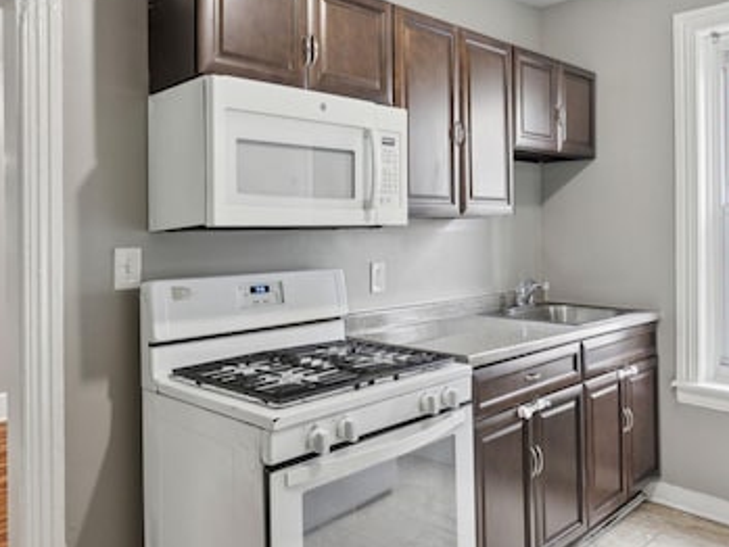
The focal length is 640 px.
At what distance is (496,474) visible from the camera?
221cm

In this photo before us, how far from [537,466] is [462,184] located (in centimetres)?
110

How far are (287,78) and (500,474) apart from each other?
149cm

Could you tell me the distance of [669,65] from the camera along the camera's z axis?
305cm

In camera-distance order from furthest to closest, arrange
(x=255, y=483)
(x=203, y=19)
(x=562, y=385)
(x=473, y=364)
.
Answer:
(x=562, y=385)
(x=473, y=364)
(x=203, y=19)
(x=255, y=483)

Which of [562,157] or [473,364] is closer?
[473,364]

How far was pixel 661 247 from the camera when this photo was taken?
3134 millimetres

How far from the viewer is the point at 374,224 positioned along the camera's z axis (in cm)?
207

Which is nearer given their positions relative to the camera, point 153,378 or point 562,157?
point 153,378

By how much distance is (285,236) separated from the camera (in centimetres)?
235

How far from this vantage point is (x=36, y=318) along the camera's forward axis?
68.6 inches

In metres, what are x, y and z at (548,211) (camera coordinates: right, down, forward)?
(1.01, -0.35, 3.57)

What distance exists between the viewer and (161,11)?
189 centimetres

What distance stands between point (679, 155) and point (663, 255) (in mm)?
480

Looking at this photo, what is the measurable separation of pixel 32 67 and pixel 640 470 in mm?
2941

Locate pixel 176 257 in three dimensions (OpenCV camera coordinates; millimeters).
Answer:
(-606, -52, 2047)

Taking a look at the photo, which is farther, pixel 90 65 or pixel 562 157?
pixel 562 157

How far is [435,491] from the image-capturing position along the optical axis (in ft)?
6.27

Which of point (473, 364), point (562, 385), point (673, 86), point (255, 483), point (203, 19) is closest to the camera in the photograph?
point (255, 483)

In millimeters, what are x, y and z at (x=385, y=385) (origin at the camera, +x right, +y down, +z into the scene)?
(54, 298, 1739)

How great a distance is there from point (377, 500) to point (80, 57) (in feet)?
4.94

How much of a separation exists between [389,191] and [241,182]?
1.83 feet

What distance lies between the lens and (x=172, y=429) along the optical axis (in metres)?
1.78
